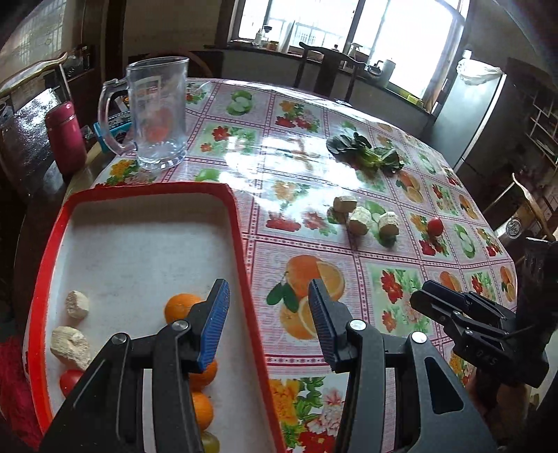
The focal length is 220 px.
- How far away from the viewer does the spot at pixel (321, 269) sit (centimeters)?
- 21.9 centimeters
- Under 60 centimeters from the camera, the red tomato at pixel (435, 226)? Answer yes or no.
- Yes
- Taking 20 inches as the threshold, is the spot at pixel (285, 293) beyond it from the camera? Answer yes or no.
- No
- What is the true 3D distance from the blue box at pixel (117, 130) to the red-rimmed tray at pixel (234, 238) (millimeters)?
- 287 millimeters
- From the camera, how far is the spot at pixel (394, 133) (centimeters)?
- 48.1 centimeters
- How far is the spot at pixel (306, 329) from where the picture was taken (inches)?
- 6.9 inches
